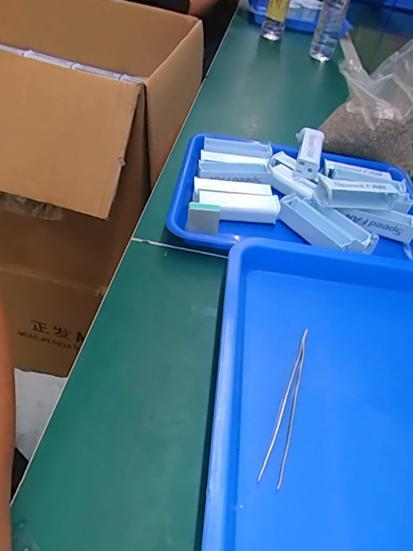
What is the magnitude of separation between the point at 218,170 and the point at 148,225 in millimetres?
189

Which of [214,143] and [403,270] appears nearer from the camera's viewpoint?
[403,270]

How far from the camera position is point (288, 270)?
0.427 metres

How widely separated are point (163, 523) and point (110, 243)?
496 mm

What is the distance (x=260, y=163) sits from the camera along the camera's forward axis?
53.9 centimetres

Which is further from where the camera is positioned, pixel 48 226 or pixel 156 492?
pixel 48 226

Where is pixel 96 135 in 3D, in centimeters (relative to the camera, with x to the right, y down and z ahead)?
(-14.3, -18.2, 50.1)

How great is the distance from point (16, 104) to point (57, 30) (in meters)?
0.286

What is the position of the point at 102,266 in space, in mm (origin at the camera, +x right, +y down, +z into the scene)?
(-189, -15, 699)

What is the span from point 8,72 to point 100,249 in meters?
0.293

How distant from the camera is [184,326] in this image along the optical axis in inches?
14.52

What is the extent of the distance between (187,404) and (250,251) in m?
0.179

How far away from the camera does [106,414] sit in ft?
0.991

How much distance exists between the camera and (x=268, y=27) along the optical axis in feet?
3.790

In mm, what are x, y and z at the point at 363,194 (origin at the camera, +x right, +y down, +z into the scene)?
(200, -104, 485)

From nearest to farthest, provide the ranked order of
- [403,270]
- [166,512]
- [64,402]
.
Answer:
[166,512] < [64,402] < [403,270]

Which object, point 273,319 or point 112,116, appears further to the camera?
point 112,116

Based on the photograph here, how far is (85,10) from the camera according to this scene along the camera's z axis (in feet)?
2.197

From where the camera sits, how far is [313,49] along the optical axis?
105.5 centimetres

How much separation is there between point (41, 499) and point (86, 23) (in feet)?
2.395

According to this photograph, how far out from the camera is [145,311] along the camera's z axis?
38.0cm

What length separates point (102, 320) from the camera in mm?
365

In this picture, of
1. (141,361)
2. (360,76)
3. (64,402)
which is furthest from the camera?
(360,76)
